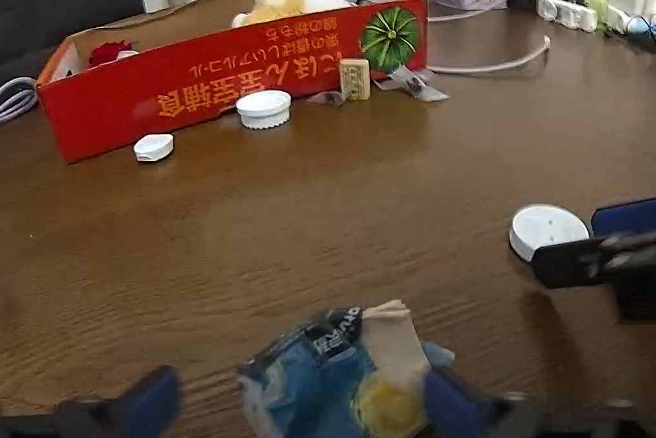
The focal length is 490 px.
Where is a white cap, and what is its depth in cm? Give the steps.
Pixel: (267, 108)
Opposite edges: (239, 114), (290, 104)
Size in pixels = sqrt((290 - 239)^2 + (114 - 104)^2) = 52 px
Actual size: about 3.9 cm
Depth = focal length * actual size / size in pixels = 490 * 3.9 / 52 = 36.8 cm
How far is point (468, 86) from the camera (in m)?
0.395
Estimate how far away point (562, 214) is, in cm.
22.6
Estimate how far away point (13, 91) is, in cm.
49.6
